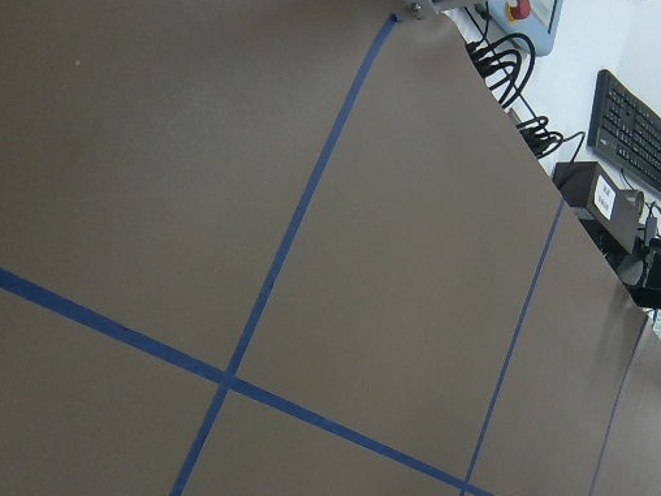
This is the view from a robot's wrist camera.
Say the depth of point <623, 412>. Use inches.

Approx. 41.5 in.

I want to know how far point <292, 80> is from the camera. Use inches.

Approx. 18.9 in.

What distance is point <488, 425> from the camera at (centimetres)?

Approx. 73.6 cm.

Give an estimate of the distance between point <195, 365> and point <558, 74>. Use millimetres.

Approx. 789 mm.

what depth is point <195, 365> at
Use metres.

Approx. 0.439 m.

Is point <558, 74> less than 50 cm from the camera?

No.

